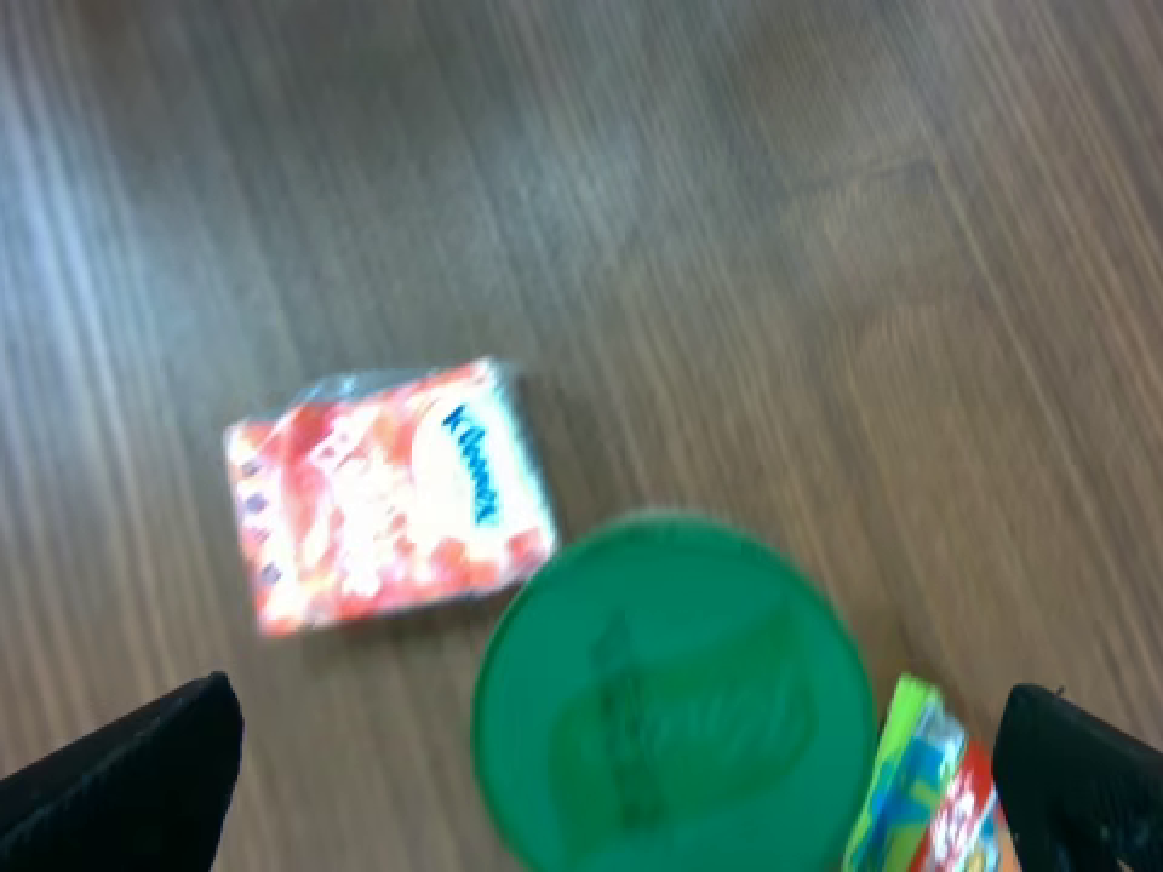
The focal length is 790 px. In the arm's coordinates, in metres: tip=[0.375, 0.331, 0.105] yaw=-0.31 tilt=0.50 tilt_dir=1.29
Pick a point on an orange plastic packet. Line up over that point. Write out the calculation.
Orange plastic packet: at (396, 519)
Going straight down, the gripper lands at: (620, 671)
Offset right in the image ≈ -0.055 m
Offset up in the image ≈ 0.020 m
Image right, in the arm's axes = (cos(yaw), sin(yaw)) = (cos(-0.31), sin(-0.31)) = (0.952, -0.305)
Image up, in the arm's axes = (-sin(yaw), cos(yaw)) = (0.305, 0.952)
Move = offset right × image right + offset up × image up = -0.055 × (0.952, -0.305) + 0.020 × (0.305, 0.952) = (-0.046, 0.036) m
Goal = tip + move = (0.375, 0.331) + (-0.046, 0.036) = (0.329, 0.367) m
Distance to move = √((-0.046)² + 0.036²) = 0.058 m
Lined up already (within 0.02 m)? 0.058 ≥ 0.02, so no
